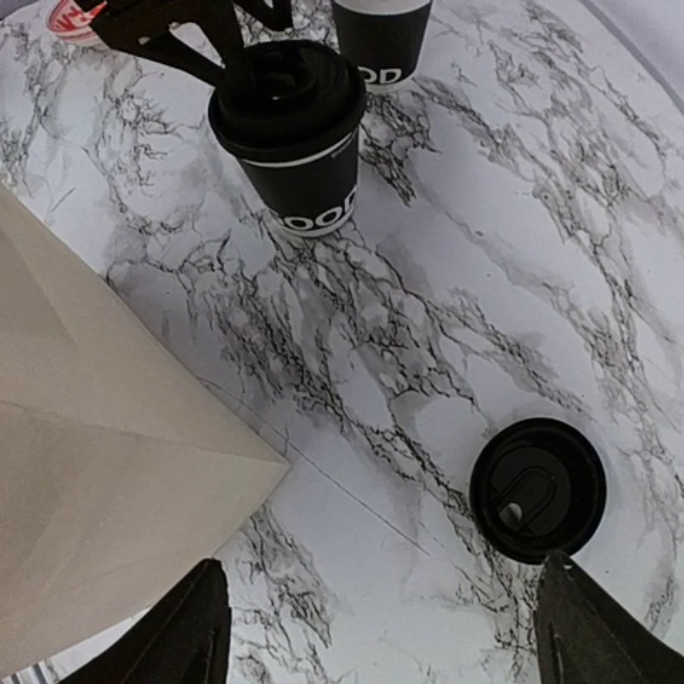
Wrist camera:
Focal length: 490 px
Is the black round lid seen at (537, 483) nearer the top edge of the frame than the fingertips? yes
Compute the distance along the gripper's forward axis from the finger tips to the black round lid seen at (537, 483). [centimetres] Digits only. 15.9
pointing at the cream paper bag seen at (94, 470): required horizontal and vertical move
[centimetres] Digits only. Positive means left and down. 6.0, -2.4
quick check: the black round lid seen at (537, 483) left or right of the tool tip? right
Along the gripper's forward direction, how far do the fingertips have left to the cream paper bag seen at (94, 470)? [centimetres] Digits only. 0.6
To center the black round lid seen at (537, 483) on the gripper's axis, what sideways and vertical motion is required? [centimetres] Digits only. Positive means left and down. -10.0, 12.2
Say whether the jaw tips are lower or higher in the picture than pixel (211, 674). higher
